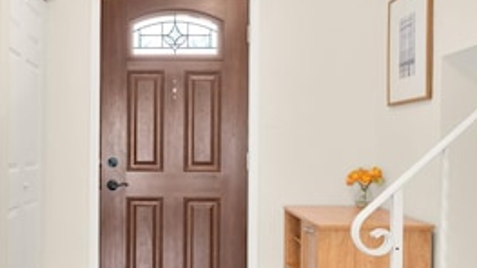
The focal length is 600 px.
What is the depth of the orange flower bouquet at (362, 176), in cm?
340.2
